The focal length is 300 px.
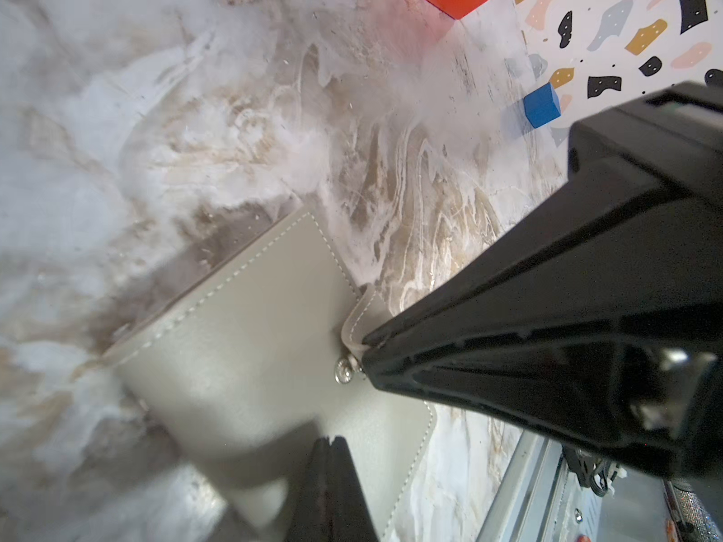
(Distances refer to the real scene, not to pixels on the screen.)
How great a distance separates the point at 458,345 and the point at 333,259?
5.1cm

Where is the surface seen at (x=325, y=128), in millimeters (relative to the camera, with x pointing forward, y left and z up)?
(150, 18, 64)

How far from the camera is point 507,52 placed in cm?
42.9

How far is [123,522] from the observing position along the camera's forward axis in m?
0.067

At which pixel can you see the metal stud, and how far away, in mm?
[342,373], 104 mm

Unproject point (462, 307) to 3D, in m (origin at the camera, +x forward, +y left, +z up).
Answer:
(0.082, -0.026, -0.009)

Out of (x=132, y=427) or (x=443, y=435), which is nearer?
(x=132, y=427)

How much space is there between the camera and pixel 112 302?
0.246 ft

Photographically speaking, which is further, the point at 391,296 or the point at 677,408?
the point at 391,296

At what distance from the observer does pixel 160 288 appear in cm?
8.4

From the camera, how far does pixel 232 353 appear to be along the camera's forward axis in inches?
3.05

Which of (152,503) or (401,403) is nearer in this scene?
(152,503)

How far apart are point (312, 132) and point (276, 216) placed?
0.048m

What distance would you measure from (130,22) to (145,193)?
2.13 inches

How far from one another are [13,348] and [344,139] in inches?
5.62

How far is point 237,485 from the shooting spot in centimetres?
7.5

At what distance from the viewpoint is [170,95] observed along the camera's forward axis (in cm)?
9.8

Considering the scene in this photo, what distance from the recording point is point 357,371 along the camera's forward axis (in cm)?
10.9
